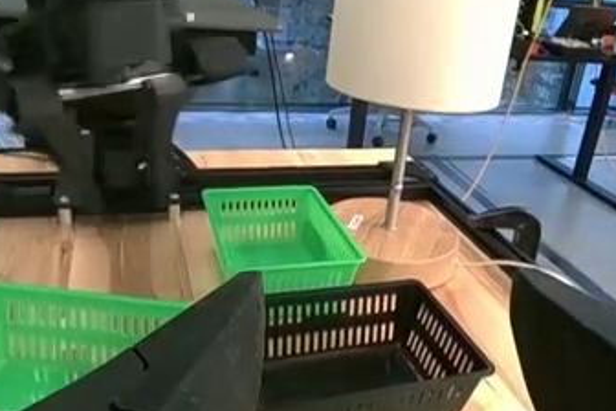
Q1. If the gripper moves 0.5 m in the direction it points, is it still short of the black basket at pixel column 376, row 366, or not?
(A) No
(B) Yes
A1. A

Q2. Seen from my wrist camera, is the black basket at pixel column 376, row 366 above or below my line, and how far?
(A) up: 0.224 m
(B) down: 0.224 m
A2. B

